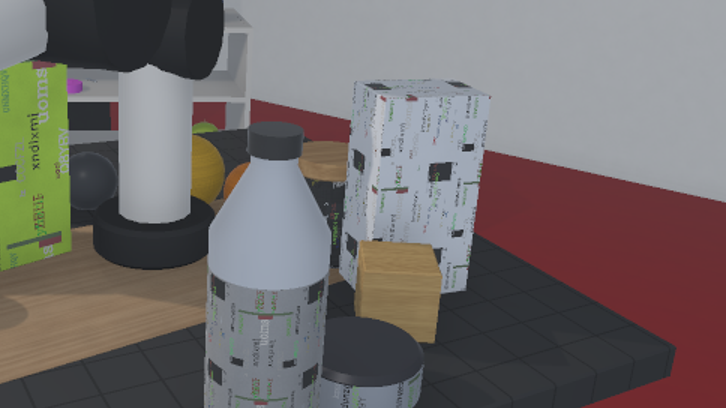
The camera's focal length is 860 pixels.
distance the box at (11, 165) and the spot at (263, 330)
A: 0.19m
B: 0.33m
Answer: B
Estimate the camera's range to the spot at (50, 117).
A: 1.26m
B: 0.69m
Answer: B
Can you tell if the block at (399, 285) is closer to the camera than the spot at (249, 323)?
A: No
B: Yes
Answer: A
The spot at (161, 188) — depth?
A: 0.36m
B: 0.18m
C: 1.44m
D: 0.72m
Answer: D
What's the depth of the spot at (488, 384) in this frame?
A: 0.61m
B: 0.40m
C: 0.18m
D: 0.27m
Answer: A
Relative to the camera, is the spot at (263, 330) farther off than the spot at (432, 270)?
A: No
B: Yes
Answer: A
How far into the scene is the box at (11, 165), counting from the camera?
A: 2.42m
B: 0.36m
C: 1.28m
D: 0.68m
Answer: D
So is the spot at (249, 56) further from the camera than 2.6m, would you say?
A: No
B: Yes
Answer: A
